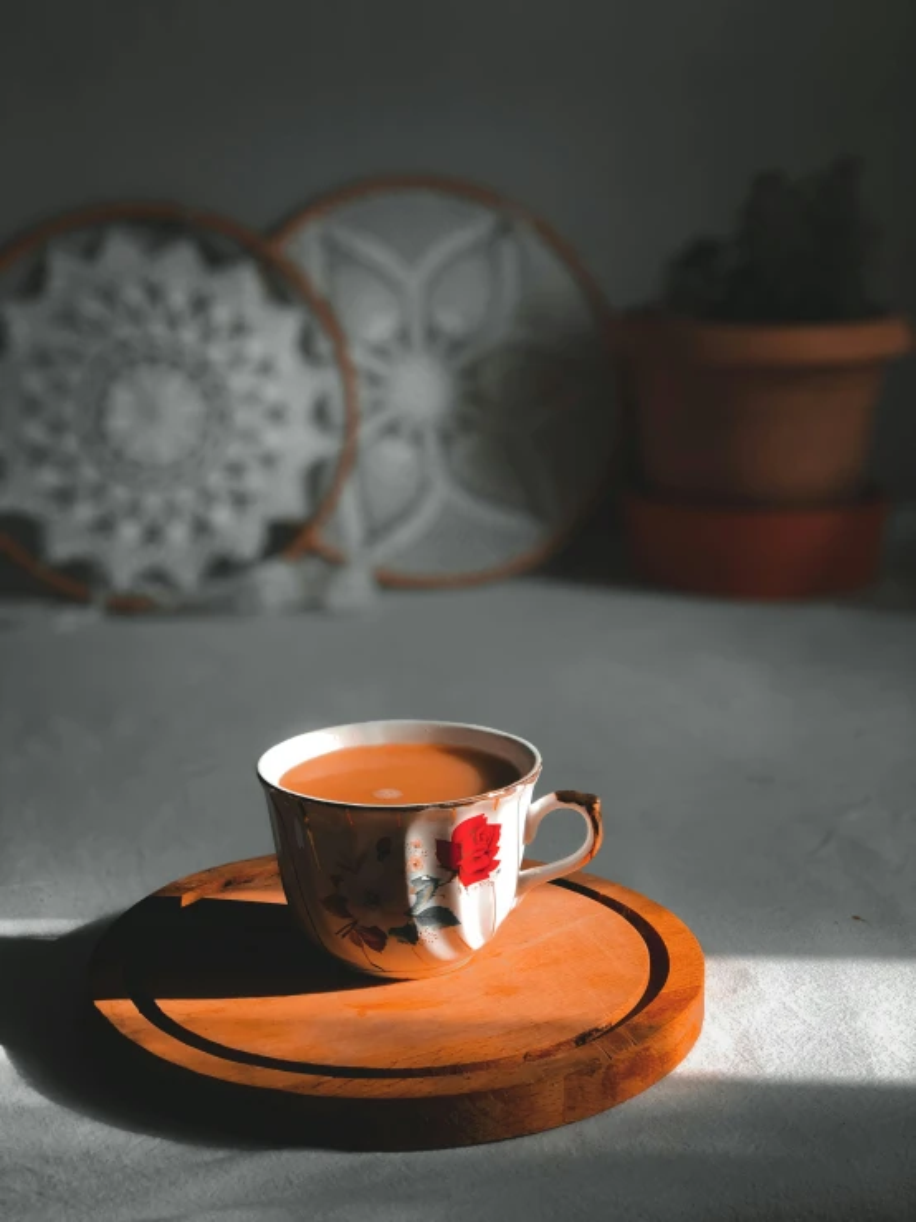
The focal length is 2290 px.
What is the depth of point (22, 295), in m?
1.309
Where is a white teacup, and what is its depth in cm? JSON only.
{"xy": [414, 854], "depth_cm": 69.0}
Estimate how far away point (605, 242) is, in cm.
139.2
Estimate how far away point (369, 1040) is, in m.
0.678
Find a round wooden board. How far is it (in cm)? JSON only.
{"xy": [409, 1040], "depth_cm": 67.8}
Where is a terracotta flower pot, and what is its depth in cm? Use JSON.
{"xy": [756, 407], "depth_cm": 128.2}
